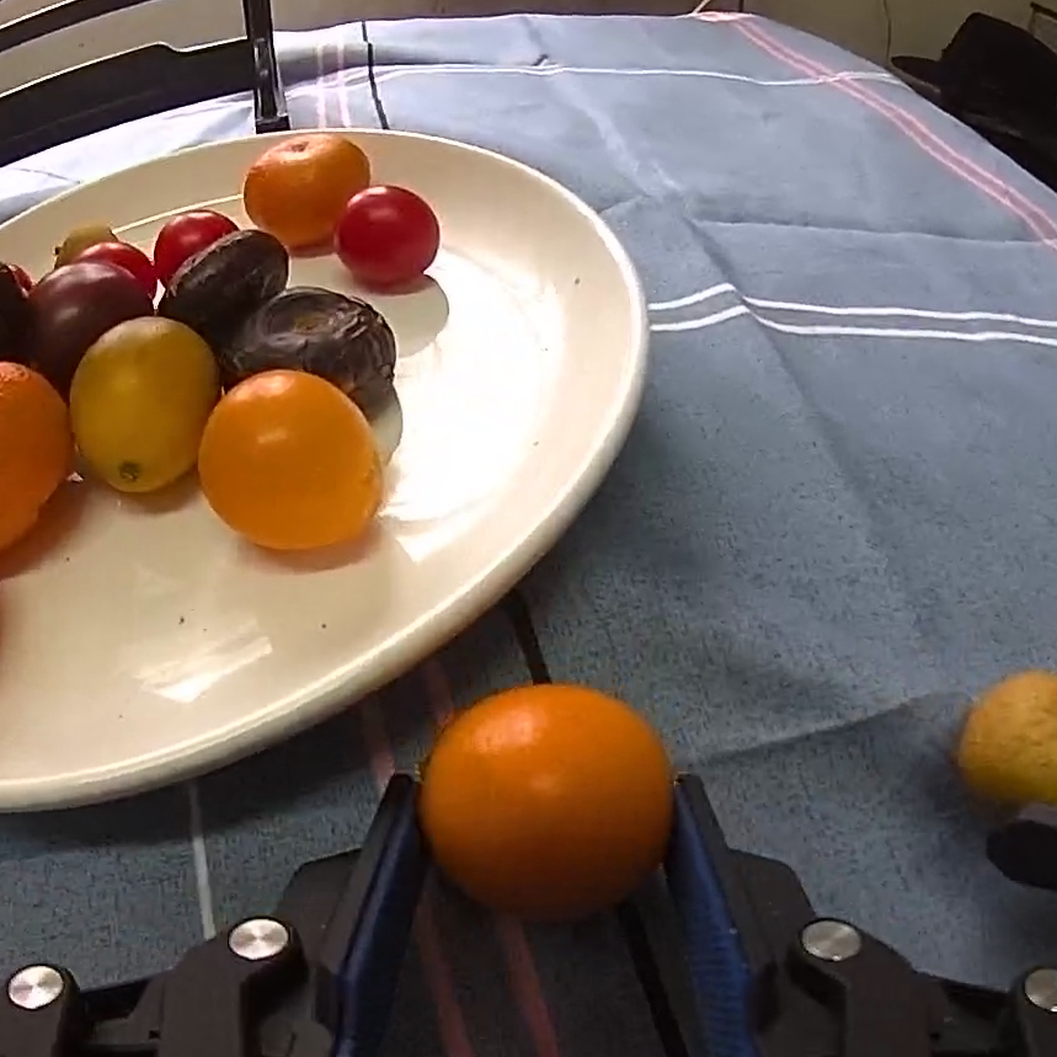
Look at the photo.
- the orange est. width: 3.7 centimetres
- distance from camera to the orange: 10.0 centimetres
